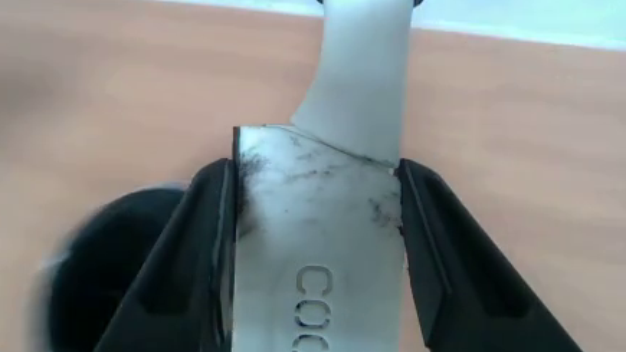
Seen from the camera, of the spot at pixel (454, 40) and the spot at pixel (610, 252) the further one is the spot at pixel (454, 40).
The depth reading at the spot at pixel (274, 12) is 724 millimetres.
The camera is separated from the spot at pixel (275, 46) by 709 millimetres.
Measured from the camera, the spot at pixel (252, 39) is 731 millimetres away.
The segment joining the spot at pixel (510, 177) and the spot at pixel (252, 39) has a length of 423 millimetres.
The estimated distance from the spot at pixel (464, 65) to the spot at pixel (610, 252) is 288 millimetres.
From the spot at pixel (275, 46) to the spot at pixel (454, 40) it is 254 millimetres.
